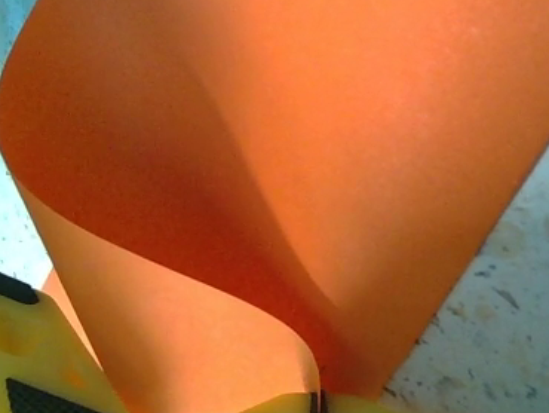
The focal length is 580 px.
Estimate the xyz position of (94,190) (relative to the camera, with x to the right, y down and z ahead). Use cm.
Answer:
(-3.1, -0.3, 10.1)

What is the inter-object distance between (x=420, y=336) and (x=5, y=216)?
174mm

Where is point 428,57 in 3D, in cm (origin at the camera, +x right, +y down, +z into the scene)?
(1.8, -1.7, 6.6)

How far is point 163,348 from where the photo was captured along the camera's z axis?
102 mm

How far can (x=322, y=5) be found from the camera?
0.243ft

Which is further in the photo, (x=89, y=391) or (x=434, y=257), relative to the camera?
(x=89, y=391)

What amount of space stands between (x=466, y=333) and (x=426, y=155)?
2.4 centimetres

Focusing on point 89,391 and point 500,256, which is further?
point 89,391

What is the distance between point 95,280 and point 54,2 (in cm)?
5.2

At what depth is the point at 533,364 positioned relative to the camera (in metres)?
0.07

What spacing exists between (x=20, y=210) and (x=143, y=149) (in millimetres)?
114

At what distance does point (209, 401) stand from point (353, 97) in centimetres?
6.0

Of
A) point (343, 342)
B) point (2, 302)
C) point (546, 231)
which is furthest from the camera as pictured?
point (2, 302)

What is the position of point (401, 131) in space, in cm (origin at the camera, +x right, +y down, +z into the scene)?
(1.6, -0.9, 7.2)

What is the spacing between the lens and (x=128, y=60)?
10.1cm

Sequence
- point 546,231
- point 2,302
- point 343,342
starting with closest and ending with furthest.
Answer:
point 546,231 < point 343,342 < point 2,302

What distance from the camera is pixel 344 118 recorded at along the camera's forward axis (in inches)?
3.01

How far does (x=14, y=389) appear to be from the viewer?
0.326 feet

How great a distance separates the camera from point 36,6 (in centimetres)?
11.0

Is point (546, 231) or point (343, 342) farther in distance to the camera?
point (343, 342)

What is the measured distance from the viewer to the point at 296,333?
90mm

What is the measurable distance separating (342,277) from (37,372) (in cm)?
5.7

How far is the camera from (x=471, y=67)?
0.207ft
